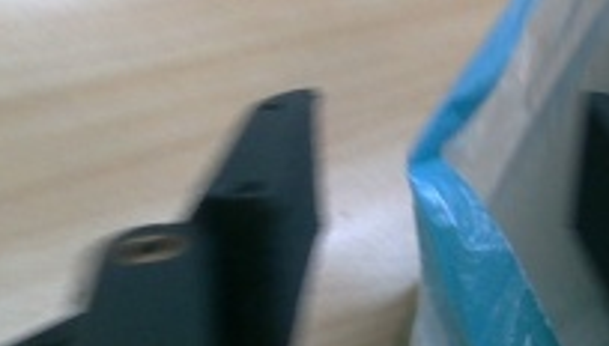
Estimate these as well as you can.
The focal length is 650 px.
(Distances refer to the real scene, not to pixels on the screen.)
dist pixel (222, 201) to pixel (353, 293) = 15.8 cm
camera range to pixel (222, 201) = 7.8 cm
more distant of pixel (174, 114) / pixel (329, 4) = pixel (329, 4)
